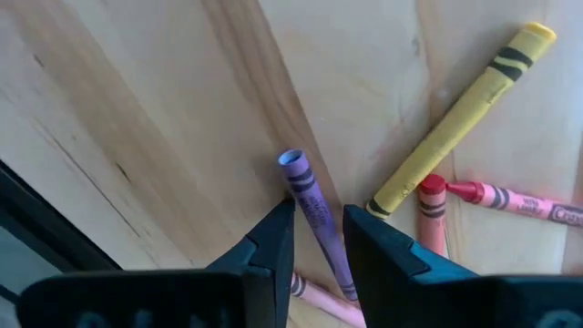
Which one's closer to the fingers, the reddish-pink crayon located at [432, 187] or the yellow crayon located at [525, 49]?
The reddish-pink crayon — that one's closer.

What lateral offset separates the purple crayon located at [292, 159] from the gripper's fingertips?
My estimate is 1.1 centimetres to the left.

